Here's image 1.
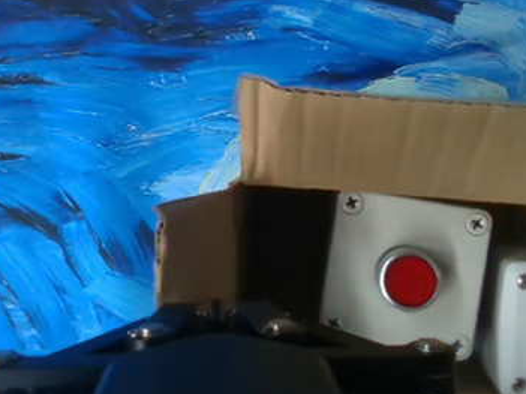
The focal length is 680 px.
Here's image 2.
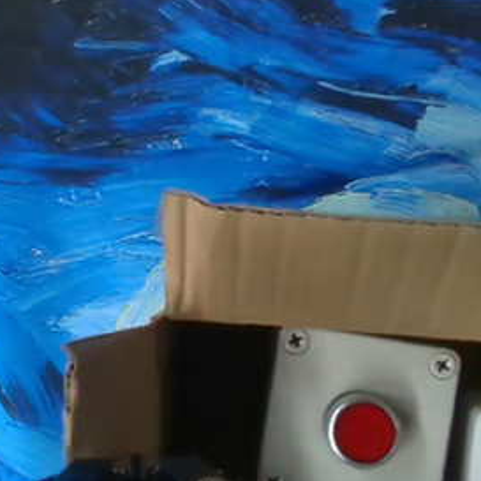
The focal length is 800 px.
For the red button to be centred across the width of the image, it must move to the left.
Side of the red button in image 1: right.
